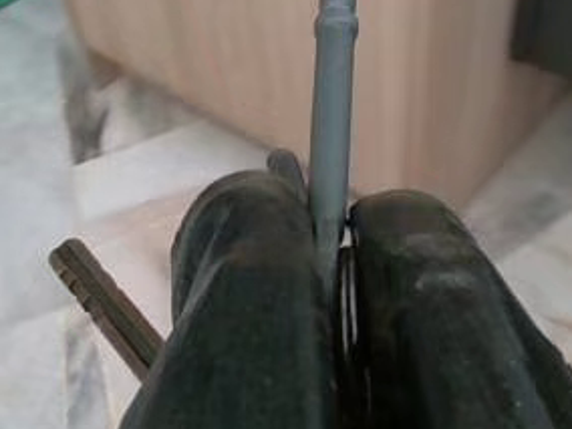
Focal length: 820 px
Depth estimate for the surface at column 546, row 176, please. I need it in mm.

about 1014 mm

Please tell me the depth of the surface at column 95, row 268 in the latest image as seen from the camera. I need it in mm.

about 110 mm

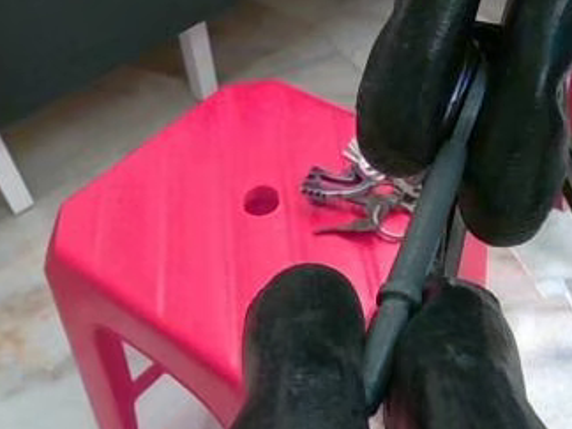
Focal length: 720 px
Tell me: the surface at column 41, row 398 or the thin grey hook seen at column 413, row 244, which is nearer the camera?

the thin grey hook seen at column 413, row 244

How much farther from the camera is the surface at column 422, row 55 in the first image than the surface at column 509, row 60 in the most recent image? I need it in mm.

606 mm

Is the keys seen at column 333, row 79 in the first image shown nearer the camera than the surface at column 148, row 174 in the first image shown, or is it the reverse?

the keys seen at column 333, row 79 in the first image shown

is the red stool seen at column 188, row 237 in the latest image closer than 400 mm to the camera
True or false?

false

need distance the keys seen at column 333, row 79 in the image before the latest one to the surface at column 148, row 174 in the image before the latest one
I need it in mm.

about 995 mm

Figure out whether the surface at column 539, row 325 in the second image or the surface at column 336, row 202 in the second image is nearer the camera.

the surface at column 336, row 202 in the second image

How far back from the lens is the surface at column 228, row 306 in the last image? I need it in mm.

about 495 mm

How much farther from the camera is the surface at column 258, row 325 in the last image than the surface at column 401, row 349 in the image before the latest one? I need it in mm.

23 mm

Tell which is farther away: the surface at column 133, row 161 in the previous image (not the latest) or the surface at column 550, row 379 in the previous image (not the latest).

the surface at column 133, row 161 in the previous image (not the latest)

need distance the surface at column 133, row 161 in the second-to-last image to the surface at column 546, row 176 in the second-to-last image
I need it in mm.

about 538 mm

